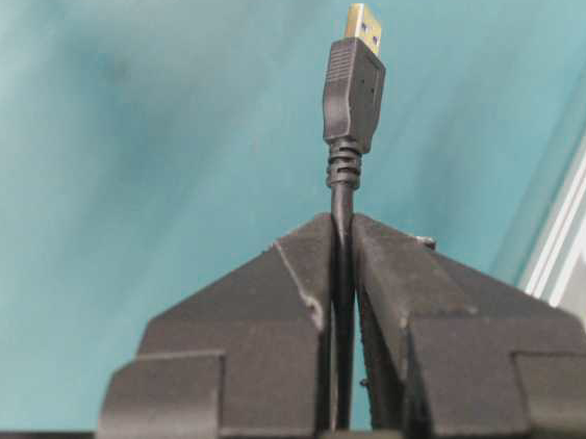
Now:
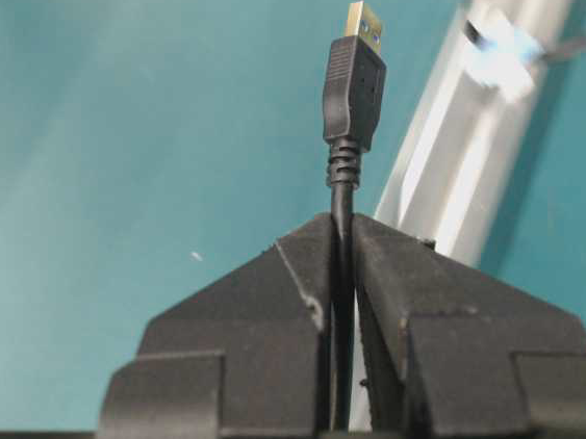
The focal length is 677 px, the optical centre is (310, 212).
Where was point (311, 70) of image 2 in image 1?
[418, 229]
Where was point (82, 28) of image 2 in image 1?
[193, 166]
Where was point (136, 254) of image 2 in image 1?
hidden
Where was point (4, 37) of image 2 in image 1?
[115, 169]
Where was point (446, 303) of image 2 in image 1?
on the gripper
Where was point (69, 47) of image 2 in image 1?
[178, 185]
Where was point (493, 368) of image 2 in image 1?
on the gripper
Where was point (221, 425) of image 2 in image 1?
on the gripper
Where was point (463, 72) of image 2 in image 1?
[584, 261]
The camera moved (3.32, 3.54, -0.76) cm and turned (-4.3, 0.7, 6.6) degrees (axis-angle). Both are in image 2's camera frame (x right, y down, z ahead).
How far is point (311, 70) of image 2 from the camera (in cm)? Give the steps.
Same point in image 1: (418, 229)
Lens distortion: small
Corrected for the turn = (418, 229) rotated by (4.3, -0.7, -6.6) degrees = (408, 166)
Shift in x = 408 - 311 = 97 px
Pixels from centre = 408 - 310 = 98 px
Depth = (focal length · move right - pixels from centre · move ahead) / shift = (677 · 3.32 - 98 · (-0.76)) / 97 = (2247.64 - (-74.48)) / 97 = 2322.12 / 97 = 23.9 cm
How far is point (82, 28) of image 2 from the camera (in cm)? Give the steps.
Same point in image 1: (193, 166)
Lens distortion: small
Corrected for the turn = (193, 166) rotated by (4.3, -0.7, -6.6) degrees = (176, 129)
Shift in y = 129 - 28 = 101 px
Pixels from centre = 129 - 212 = -83 px
Depth = (focal length · move down - pixels from centre · move ahead) / shift = (677 · 3.54 - (-83) · (-0.76)) / 101 = (2396.58 - 63.08) / 101 = 2333.5 / 101 = 23.1 cm
